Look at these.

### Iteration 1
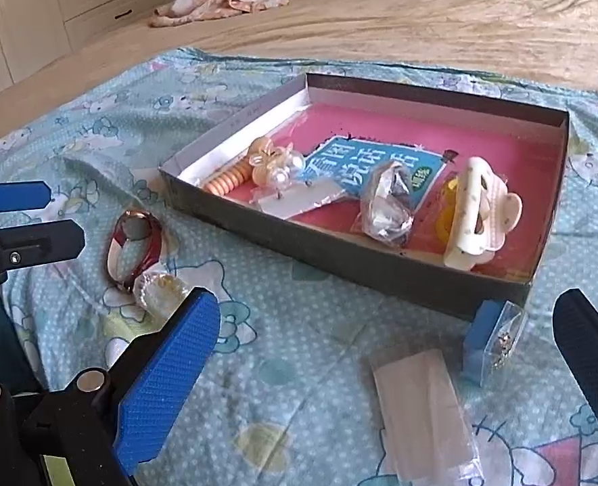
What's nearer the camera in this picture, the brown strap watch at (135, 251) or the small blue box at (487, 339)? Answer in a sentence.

The small blue box is nearer.

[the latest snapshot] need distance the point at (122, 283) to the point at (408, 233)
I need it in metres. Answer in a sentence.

I'd say 0.224 meters.

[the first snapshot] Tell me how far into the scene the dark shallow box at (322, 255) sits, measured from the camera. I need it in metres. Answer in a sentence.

Its depth is about 0.268 meters.


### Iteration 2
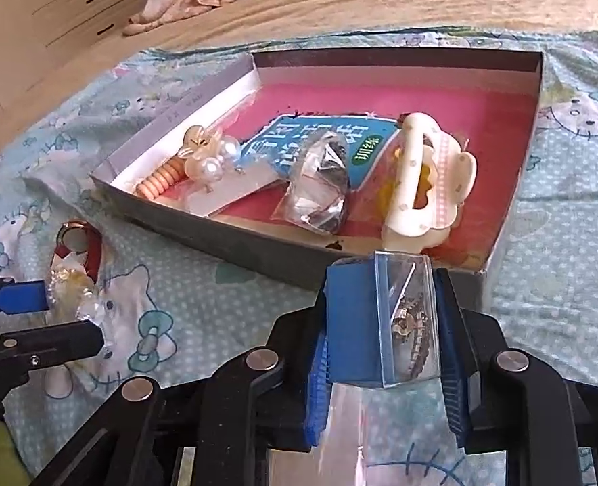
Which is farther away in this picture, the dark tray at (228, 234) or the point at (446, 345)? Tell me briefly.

The dark tray at (228, 234), I'd say.

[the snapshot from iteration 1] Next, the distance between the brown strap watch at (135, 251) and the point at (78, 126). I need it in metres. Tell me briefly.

Roughly 0.350 meters.

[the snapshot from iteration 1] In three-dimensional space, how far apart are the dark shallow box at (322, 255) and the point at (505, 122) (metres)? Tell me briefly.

Around 0.232 meters, point to point.

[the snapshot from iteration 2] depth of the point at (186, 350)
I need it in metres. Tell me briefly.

Looks like 0.220 meters.

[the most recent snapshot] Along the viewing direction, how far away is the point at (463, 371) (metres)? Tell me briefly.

Roughly 0.071 meters.

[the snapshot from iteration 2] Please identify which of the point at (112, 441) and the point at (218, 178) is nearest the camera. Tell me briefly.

The point at (112, 441), I think.

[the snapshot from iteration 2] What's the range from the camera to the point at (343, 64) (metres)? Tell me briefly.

Depth: 0.363 meters.

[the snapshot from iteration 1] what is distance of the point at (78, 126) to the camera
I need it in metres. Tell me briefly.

0.566 meters, roughly.

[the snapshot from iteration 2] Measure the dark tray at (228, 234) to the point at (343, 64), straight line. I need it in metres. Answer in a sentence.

I get 0.232 meters.

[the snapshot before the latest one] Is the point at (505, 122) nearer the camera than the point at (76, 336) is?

Nope.

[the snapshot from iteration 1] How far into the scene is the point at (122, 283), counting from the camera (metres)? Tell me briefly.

Maybe 0.315 meters.

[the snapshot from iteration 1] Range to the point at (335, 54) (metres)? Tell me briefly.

Somewhere near 0.598 meters.

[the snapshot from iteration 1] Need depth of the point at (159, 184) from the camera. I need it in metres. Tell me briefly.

0.397 meters or so.

